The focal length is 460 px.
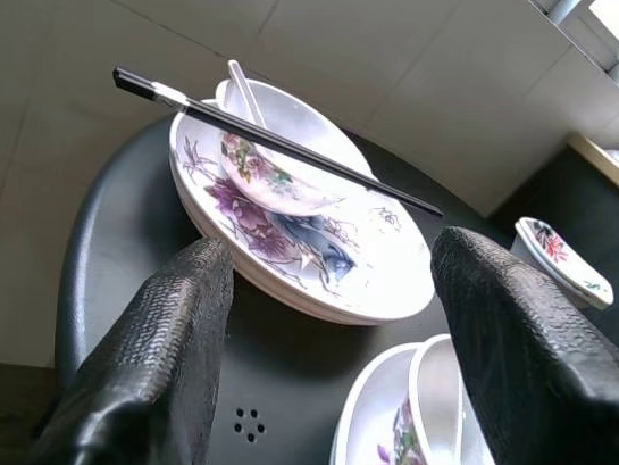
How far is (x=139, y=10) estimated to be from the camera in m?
0.452

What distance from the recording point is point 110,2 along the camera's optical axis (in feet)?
1.442

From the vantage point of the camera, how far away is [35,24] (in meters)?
0.437

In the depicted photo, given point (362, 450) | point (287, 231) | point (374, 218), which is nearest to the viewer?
point (362, 450)

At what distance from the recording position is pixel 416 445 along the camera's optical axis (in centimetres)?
19.1

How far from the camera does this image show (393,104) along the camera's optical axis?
0.616m

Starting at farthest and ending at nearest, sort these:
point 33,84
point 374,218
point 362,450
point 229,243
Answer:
1. point 33,84
2. point 374,218
3. point 229,243
4. point 362,450

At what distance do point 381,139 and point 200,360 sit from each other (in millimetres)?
614

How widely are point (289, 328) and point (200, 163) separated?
0.134 metres

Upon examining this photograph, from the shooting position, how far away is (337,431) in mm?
200

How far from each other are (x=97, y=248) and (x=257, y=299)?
9.4 centimetres

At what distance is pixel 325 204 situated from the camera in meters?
0.320

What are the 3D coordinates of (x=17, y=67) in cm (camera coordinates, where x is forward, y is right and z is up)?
(46.2, -30.5, 17.2)

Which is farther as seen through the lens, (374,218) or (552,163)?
(552,163)

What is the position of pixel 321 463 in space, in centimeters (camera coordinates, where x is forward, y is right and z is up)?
(21.9, 0.6, -10.9)

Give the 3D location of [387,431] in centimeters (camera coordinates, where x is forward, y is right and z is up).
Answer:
(21.8, 3.6, -9.3)

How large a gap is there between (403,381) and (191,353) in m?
0.198

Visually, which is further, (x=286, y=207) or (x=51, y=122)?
(x=51, y=122)

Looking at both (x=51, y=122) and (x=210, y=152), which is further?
(x=51, y=122)

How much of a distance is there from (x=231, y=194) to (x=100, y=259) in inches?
4.51

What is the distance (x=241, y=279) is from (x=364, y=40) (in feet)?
1.248

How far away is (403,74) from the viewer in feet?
1.925

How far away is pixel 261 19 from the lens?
49.0 cm
